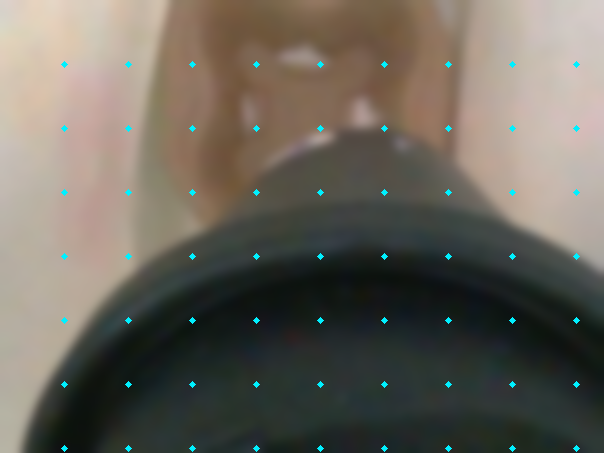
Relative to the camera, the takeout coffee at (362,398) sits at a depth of 2.6 inches.
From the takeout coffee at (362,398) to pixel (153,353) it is 1.1 inches.
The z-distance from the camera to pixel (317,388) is 2.7 inches.
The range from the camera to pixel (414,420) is 2.5 inches.
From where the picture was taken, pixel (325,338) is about 2.9 inches away.
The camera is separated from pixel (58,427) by 3.4 inches.
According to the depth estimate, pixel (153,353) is 3.3 inches from the camera.
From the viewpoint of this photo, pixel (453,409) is 2.5 inches away.
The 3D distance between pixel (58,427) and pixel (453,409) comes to 1.9 inches.
